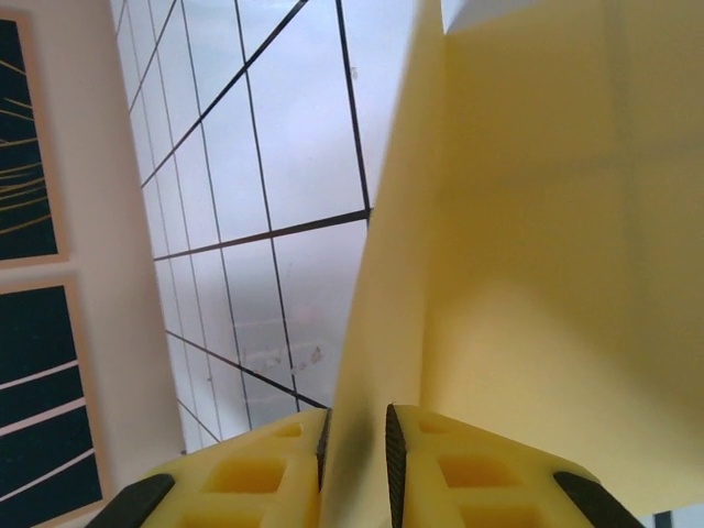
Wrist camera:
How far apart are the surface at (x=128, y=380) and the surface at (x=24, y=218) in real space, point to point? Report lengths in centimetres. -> 25.2 cm
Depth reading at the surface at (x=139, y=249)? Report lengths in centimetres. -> 61.6 cm
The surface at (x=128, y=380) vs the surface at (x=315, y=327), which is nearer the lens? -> The surface at (x=315, y=327)
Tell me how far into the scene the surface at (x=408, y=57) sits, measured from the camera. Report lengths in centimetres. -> 14.7 cm
